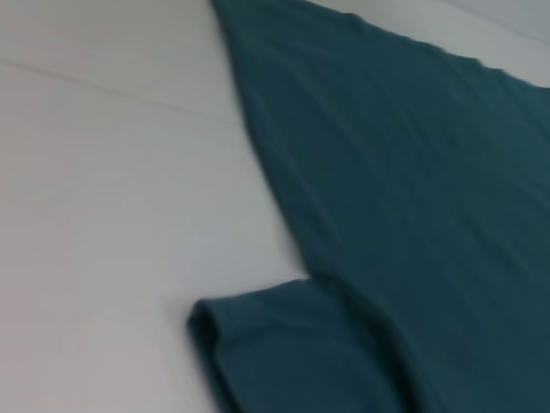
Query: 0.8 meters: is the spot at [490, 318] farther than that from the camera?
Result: No.
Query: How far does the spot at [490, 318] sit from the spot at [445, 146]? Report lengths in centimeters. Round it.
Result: Roughly 20 centimeters in a straight line.
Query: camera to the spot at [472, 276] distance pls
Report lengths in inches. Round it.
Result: Somewhere near 14 inches.
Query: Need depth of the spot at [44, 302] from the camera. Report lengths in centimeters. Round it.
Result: Around 21 centimeters.
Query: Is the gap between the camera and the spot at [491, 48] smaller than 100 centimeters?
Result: Yes.
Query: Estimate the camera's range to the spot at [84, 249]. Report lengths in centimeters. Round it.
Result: The depth is 24 centimeters.
